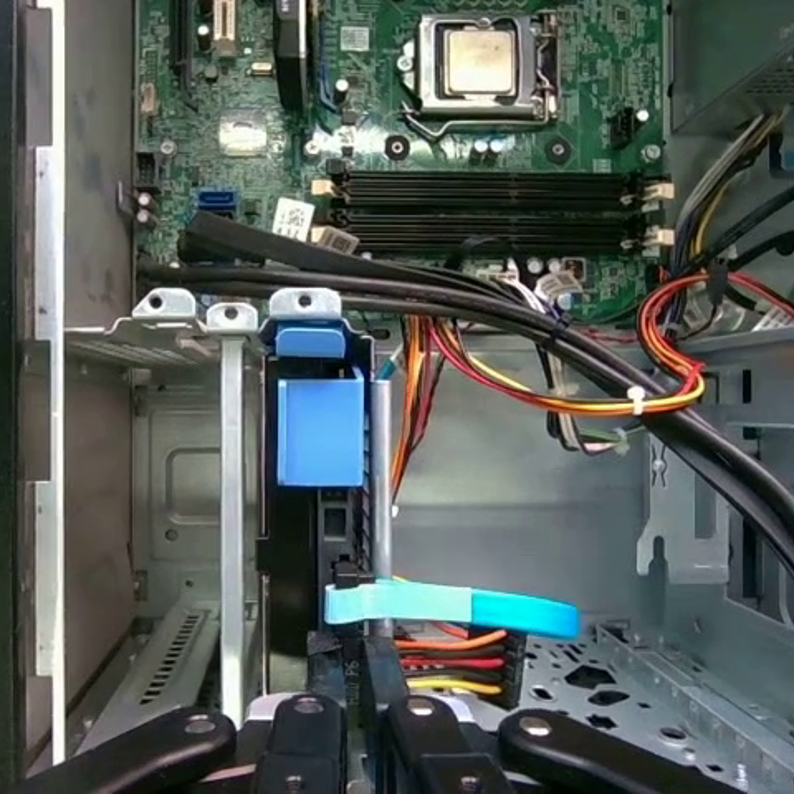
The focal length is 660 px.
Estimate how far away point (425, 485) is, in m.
0.315
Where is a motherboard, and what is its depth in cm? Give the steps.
Location: (404, 131)
Opposite edges: (136, 160), (664, 160)
Span in the image = 664 − 136 = 528 px
Actual span ≈ 24.3 cm
Distance = focal length × actual span / span in the image = 660 × 24.3 / 528 = 30.4 cm
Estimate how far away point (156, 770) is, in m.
0.092
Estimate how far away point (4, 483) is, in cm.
14.1
